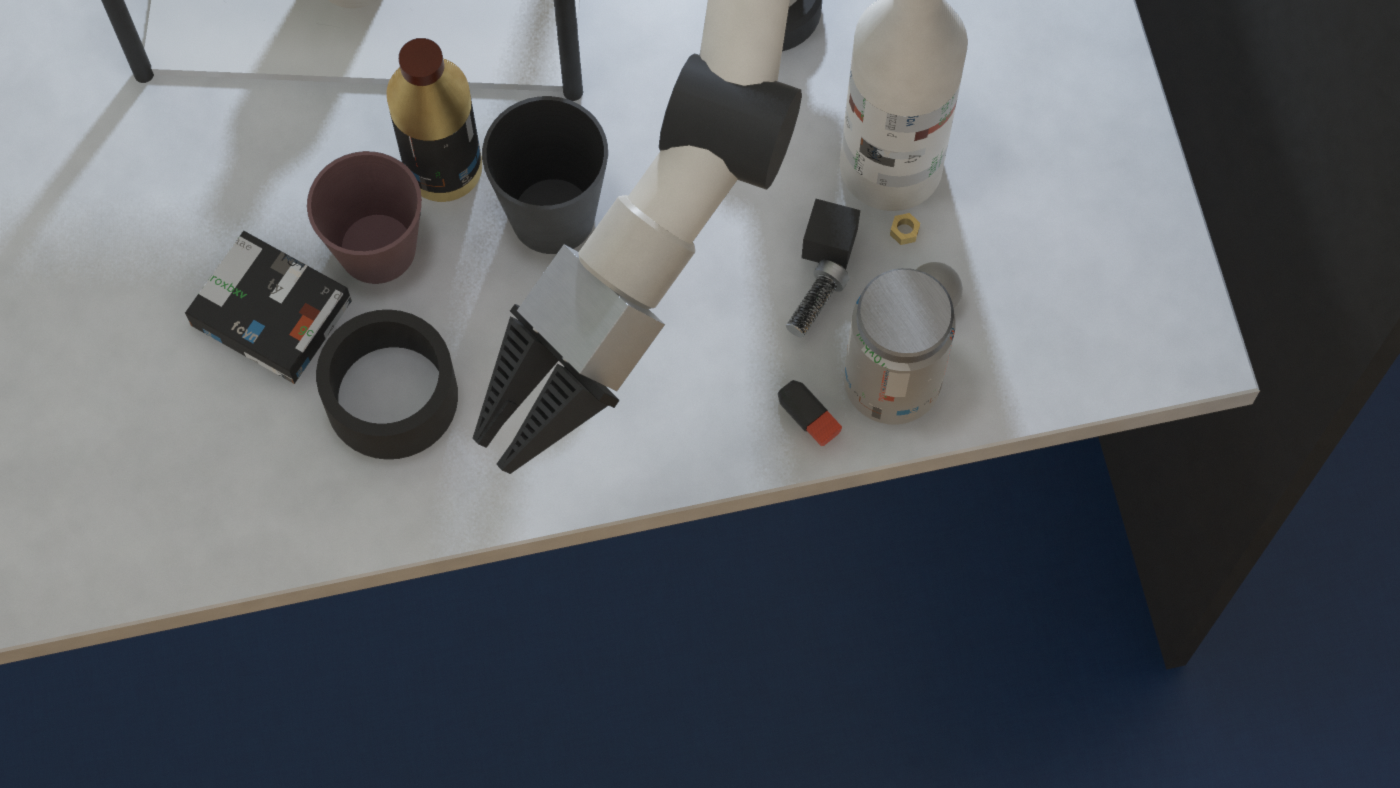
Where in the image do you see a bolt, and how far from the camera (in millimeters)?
[817,296], 1819 millimeters

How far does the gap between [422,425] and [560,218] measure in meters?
0.172

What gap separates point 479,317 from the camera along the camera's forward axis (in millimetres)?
1834

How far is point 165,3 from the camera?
75.44 inches

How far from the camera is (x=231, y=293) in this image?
5.947 feet

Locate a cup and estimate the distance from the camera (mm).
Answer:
(547, 170), 1859 mm

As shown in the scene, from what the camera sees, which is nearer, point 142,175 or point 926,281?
point 926,281

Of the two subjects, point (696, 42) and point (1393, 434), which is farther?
point (1393, 434)

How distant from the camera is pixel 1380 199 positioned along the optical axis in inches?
66.67

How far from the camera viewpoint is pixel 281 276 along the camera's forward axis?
5.963 feet

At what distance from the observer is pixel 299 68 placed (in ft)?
6.222

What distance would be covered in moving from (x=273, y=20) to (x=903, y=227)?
49.6 cm

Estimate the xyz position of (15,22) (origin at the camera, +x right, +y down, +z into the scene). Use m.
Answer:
(-0.514, -0.279, 1.920)

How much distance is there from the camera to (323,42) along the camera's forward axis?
1.904 m

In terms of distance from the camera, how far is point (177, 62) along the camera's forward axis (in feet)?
6.228

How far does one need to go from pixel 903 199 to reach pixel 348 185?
0.399 m

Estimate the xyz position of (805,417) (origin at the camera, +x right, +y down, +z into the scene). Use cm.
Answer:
(7.4, 1.6, 179.1)

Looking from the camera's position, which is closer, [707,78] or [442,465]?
[707,78]

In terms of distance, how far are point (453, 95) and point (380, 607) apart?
3.064 ft
